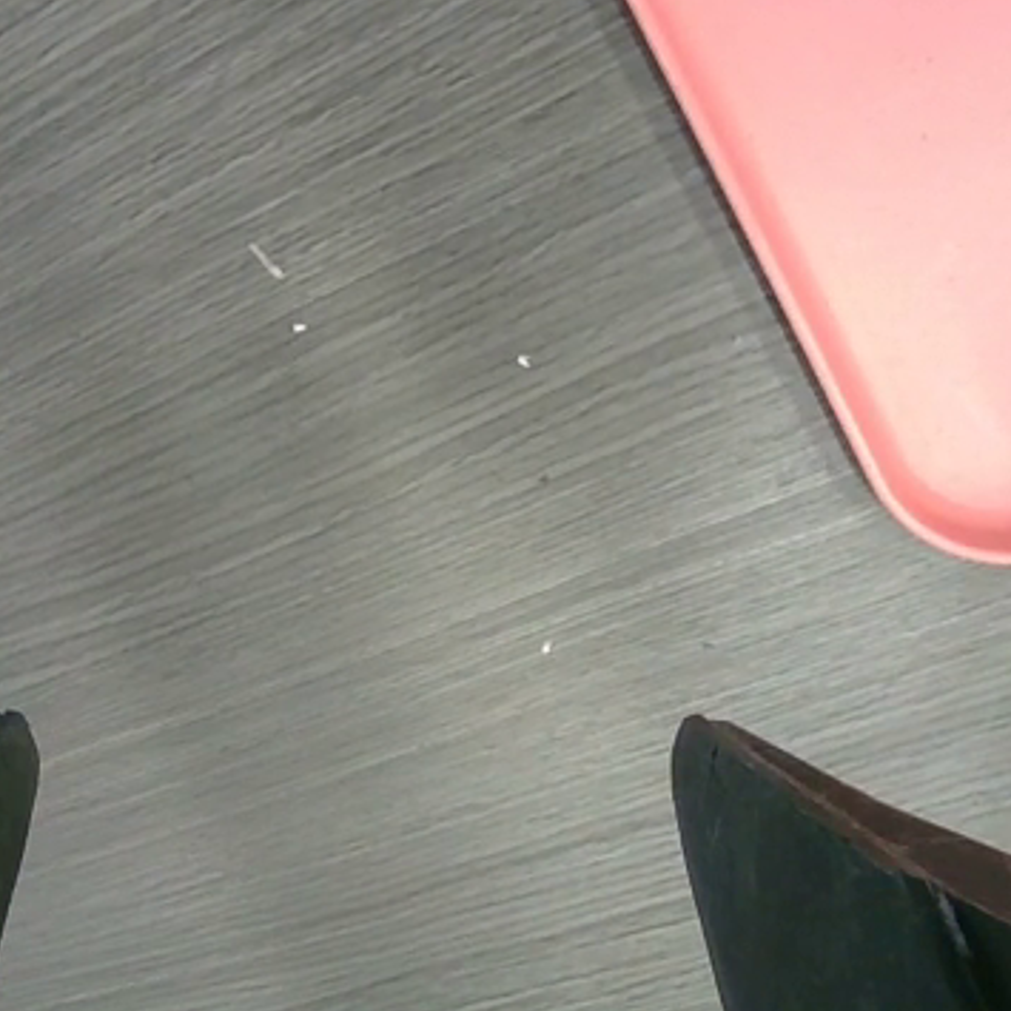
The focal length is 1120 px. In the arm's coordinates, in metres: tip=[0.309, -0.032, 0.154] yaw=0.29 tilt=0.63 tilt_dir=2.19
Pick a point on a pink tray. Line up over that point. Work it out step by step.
Pink tray: at (964, 115)
Where the gripper would land: (484, 519)
Gap right in the picture ≈ 0.098 m
Gap up in the picture ≈ 0.092 m
Picture right, in the arm's axes = (cos(yaw), sin(yaw)) = (cos(0.29), sin(0.29)) = (0.958, 0.286)
Picture up, in the arm's axes = (-sin(yaw), cos(yaw)) = (-0.286, 0.958)
Move = gap right * picture right + gap up * picture up = 0.098 * (0.958, 0.286) + 0.092 * (-0.286, 0.958) = (0.068, 0.116) m
Goal = tip + move = (0.309, -0.032) + (0.068, 0.116) = (0.377, 0.084) m
Length of the move = sqrt(0.068^2 + 0.116^2) = 0.134 m
Lined up to begin with (within 0.02 m)? 0.134 >= 0.02, so no
